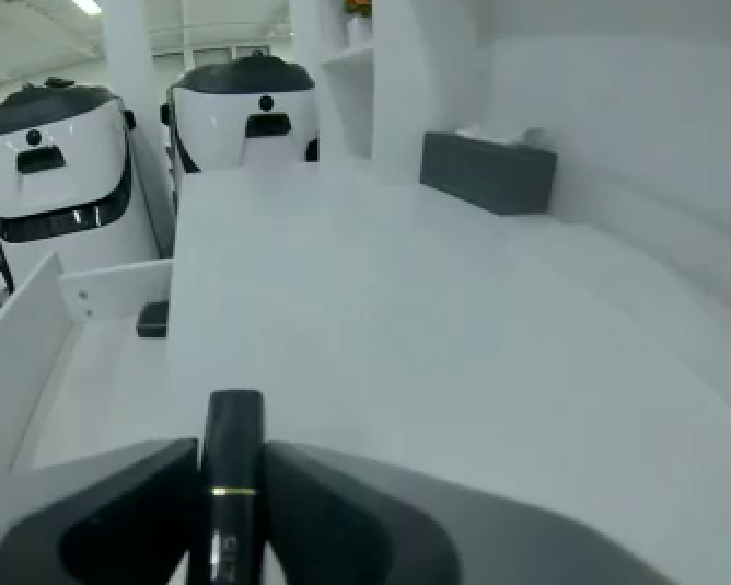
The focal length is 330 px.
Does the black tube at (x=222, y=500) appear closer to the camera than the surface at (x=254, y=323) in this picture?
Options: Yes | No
Yes
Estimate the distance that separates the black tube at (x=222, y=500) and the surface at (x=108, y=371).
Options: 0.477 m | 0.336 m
0.336 m
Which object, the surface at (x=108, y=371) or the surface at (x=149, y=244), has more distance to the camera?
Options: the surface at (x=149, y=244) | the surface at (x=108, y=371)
the surface at (x=149, y=244)
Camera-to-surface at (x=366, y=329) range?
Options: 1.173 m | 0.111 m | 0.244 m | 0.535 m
0.244 m
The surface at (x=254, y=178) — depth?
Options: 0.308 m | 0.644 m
0.644 m
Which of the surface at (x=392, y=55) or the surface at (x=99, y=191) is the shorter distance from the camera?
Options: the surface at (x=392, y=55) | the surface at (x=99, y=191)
the surface at (x=392, y=55)
